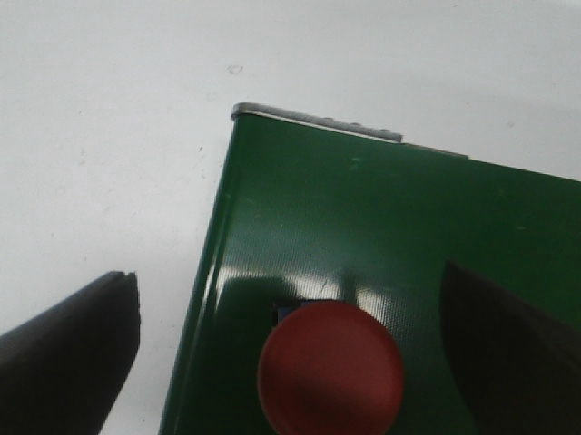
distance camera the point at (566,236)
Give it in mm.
203
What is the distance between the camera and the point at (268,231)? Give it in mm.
196
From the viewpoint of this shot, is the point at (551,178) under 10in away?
yes
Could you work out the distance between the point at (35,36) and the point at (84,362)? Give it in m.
0.269
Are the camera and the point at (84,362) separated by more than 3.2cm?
yes
